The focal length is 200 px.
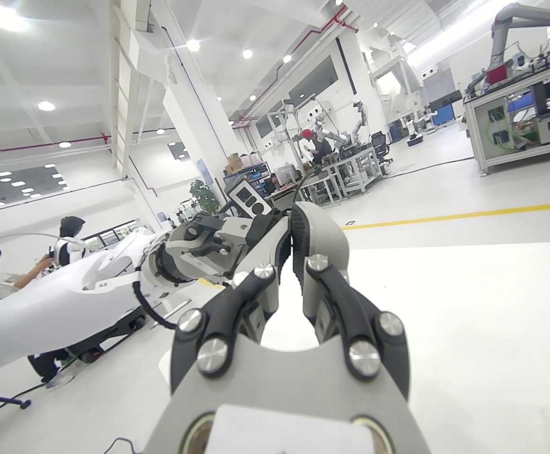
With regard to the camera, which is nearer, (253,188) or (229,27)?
(253,188)

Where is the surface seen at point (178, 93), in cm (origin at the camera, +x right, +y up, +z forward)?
(-219.9, 310.4, 463.2)

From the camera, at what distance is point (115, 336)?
7.910ft

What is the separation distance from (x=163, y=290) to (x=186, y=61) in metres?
6.248

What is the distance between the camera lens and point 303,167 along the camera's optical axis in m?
4.602

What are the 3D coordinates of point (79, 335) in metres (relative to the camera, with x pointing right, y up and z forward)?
(-0.243, -0.134, 0.281)

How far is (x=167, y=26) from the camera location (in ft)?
14.418

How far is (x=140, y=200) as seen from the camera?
717.9 centimetres

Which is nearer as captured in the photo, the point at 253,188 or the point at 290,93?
the point at 253,188

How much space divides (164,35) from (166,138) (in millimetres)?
3325

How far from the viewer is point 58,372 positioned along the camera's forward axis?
8.193 ft

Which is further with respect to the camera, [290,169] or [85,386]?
[290,169]

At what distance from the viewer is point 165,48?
14.608 ft

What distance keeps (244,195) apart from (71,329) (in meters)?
0.264

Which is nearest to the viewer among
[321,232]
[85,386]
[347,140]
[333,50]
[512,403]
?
[321,232]

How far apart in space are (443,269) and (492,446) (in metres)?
0.315

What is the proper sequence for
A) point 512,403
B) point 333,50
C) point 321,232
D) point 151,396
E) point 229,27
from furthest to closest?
point 333,50
point 229,27
point 151,396
point 512,403
point 321,232

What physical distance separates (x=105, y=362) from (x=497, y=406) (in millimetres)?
3103

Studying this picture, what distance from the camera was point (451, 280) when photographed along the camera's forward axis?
39.7 cm

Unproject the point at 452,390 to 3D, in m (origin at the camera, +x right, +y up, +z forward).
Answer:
(0.230, -0.210, 0.253)

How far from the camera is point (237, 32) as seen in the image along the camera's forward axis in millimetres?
5093

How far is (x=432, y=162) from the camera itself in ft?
12.169

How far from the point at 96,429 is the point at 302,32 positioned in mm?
8635
